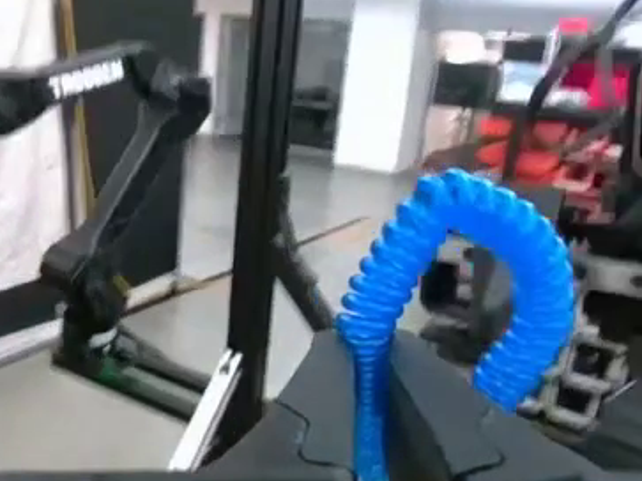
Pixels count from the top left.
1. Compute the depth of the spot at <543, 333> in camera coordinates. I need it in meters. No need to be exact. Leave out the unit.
0.10
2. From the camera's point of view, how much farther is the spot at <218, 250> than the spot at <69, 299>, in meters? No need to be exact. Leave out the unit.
3.20
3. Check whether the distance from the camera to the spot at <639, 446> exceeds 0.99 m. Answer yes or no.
No.
